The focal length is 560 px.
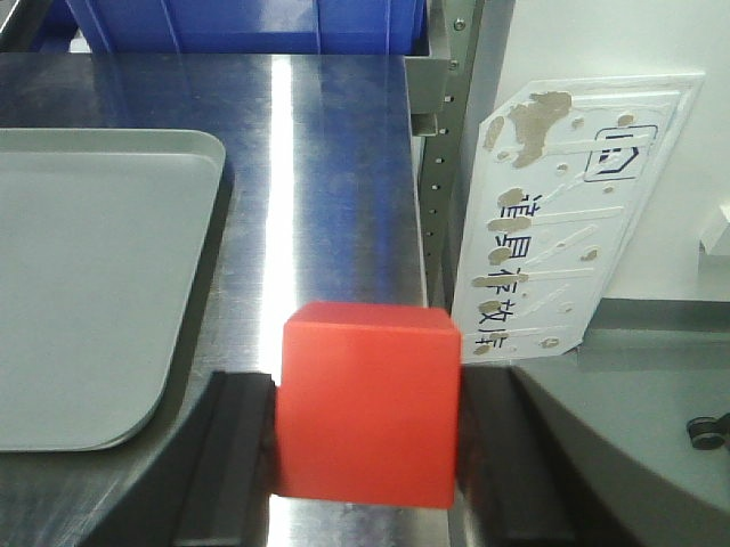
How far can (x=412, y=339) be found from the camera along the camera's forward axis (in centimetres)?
10.3

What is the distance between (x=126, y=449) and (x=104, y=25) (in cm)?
41.5

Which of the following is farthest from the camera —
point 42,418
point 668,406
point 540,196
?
point 668,406

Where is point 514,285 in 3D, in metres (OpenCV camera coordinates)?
(0.284, 0.060, 1.054)

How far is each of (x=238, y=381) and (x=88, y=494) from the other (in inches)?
8.14

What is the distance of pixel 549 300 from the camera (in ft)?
3.596

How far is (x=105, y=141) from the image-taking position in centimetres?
41.7

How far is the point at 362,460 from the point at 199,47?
0.524 m

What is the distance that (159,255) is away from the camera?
358 millimetres

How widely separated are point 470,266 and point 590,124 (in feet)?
1.017

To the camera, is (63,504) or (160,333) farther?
(160,333)

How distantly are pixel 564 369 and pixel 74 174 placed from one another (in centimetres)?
107.7

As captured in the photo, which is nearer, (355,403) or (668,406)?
(355,403)

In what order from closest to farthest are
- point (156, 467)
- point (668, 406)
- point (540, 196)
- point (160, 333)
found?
1. point (156, 467)
2. point (160, 333)
3. point (540, 196)
4. point (668, 406)

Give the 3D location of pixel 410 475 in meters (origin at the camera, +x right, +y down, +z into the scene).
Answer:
(0.009, 0.041, 0.104)

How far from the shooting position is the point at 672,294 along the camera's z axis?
1156 millimetres

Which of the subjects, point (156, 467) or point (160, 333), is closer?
point (156, 467)

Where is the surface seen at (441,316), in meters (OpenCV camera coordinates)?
(0.016, 0.013, 0.115)

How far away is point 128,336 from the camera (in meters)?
0.320

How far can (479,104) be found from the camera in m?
0.839

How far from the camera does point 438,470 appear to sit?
104mm

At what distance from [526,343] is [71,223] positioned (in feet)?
3.257

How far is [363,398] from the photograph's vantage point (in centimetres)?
10.4
